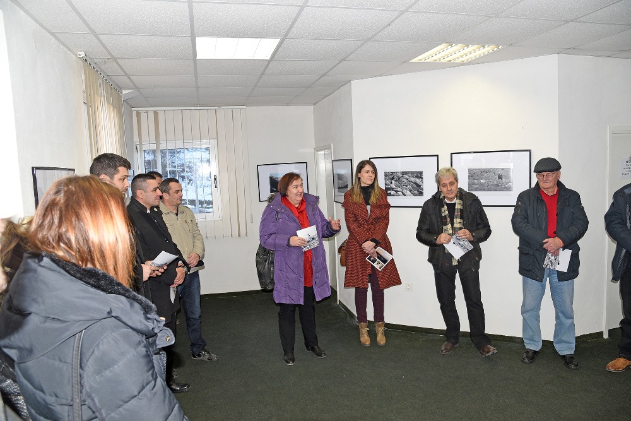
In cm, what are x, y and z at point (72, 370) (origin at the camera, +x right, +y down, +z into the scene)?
(-62, 41, 112)

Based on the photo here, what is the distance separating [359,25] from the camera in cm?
321

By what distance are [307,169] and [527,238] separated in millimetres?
3969

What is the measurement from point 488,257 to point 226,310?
358cm

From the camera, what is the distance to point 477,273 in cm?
431

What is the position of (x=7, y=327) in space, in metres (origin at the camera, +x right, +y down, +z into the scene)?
(-0.80, 0.31, 1.15)

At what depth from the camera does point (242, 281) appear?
7098mm

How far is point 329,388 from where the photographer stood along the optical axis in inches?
145

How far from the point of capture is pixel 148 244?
308cm

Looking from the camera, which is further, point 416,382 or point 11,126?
point 416,382

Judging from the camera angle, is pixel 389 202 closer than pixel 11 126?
No

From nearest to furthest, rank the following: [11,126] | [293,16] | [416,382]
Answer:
[11,126] < [293,16] < [416,382]

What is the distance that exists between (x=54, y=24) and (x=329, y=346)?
3685 mm

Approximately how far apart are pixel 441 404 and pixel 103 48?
12.7 ft

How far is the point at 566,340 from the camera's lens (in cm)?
396

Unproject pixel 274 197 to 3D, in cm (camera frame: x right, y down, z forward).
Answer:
(-40, -13, 422)

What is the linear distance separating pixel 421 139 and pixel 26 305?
4396mm

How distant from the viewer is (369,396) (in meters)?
3.53

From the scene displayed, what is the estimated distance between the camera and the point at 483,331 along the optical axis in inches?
169

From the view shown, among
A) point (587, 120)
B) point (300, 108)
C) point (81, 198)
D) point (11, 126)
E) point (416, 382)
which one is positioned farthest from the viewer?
point (300, 108)

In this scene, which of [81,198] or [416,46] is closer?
[81,198]

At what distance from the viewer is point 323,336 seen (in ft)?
16.3

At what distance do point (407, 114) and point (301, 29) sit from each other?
207 cm
